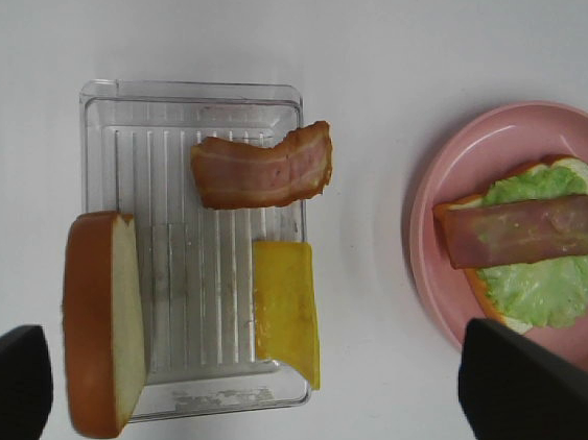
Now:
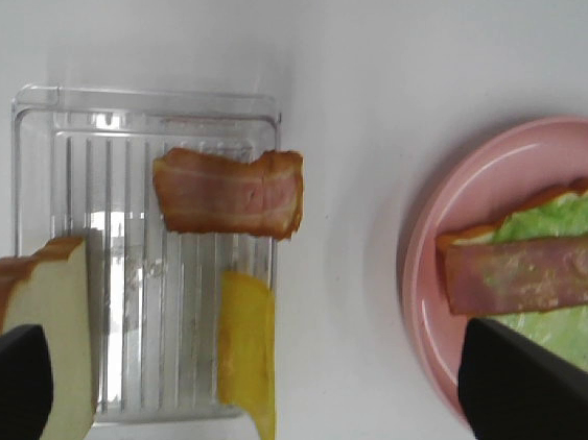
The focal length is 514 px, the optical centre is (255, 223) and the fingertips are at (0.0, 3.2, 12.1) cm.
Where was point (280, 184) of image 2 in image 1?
[307, 153]
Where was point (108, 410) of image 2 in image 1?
[158, 369]
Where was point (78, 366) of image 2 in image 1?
[136, 321]
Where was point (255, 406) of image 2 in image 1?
[293, 352]
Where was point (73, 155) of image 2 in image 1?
[120, 147]
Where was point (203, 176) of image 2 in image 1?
[233, 160]
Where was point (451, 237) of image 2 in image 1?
[447, 204]
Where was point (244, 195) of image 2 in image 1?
[270, 173]
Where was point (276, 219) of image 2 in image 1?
[305, 182]
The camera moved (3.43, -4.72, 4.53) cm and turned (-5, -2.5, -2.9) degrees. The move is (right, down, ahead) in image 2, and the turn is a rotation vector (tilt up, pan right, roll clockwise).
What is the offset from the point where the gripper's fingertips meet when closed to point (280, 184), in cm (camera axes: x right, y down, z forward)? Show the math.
In image 1: (307, 153)
Lens distortion: small
With the camera's turn undone = (307, 153) rotated by (5, 2.5, 2.9) degrees = (335, 110)
Parallax in y = 110 - 184 = -74 px
Pixels from centre = 110 - 223 = -113 px
Depth = (focal length × move down - pixels from centre × move ahead) / parallax = (514 × (-4.72) - (-113) × 4.53) / (-74) = (-2426.08 - (-511.89)) / (-74) = -1914.19 / (-74) = 25.9 cm
Right of the camera = (x - centre x) × depth / focal length = (280 - 255) × 25.9 / 514 = 1.3 cm
Down from the camera = (y - centre y) × depth / focal length = (184 - 223) × 25.9 / 514 = -2.0 cm
From the fingertips = (right, down, depth) - fingertips = (1.3, -2.0, 25.9) - (0.0, 3.2, 12.1) = (1.3, -5.2, 13.8) cm
Is that point where the fingertips would close? no
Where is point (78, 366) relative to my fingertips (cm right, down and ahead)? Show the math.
In image 1: (136, 321)
Lens distortion: small
With the camera's turn undone = (136, 321) rotated by (5, 2.5, 2.9) degrees = (157, 269)
Parallax in y = 269 - 366 = -97 px
Pixels from centre = 269 - 223 = 46 px
Depth = (focal length × move down - pixels from centre × move ahead) / parallax = (514 × (-4.72) - 46 × 4.53) / (-97) = (-2426.08 - 208.38) / (-97) = -2634.46 / (-97) = 27.2 cm
Right of the camera = (x - centre x) × depth / focal length = (78 - 255) × 27.2 / 514 = -9.4 cm
Down from the camera = (y - centre y) × depth / focal length = (366 - 223) × 27.2 / 514 = 7.6 cm
From the fingertips = (right, down, depth) - fingertips = (-9.4, 7.6, 27.2) - (0.0, 3.2, 12.1) = (-9.4, 4.4, 15.1) cm
Is that point where the fingertips would close? no
